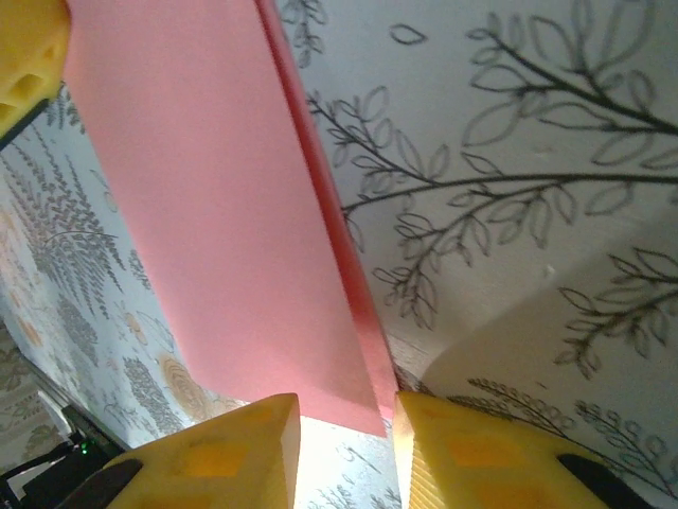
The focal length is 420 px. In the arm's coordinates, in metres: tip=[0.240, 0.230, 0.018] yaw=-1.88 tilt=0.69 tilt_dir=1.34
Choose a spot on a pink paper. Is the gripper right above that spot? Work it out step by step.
Pink paper: pixel (175, 84)
Spot straight below the gripper: (369, 389)
Offset right in the image ~ -0.057 m
Offset up in the image ~ 0.066 m
Image right, in the arm's axes = (cos(yaw), sin(yaw)) = (cos(-1.88), sin(-1.88)) = (-0.304, -0.953)
Image up, in the arm's axes = (-sin(yaw), cos(yaw)) = (0.953, -0.304)
Move = offset right * image right + offset up * image up = -0.057 * (-0.304, -0.953) + 0.066 * (0.953, -0.304) = (0.080, 0.034) m
New position = tip + move = (0.240, 0.230) + (0.080, 0.034) = (0.320, 0.264) m
Length of the move = sqrt(0.080**2 + 0.034**2) = 0.087 m
Lined up (within 0.02 m)? 0.087 >= 0.02, so no
